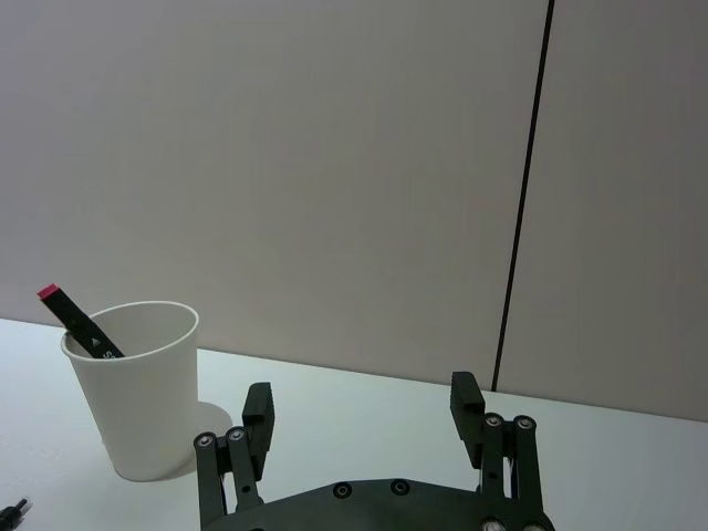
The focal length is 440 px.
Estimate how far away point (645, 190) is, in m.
0.34
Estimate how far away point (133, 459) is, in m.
0.31
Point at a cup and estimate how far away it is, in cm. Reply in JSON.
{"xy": [138, 387], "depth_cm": 28.6}
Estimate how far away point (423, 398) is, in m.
0.42
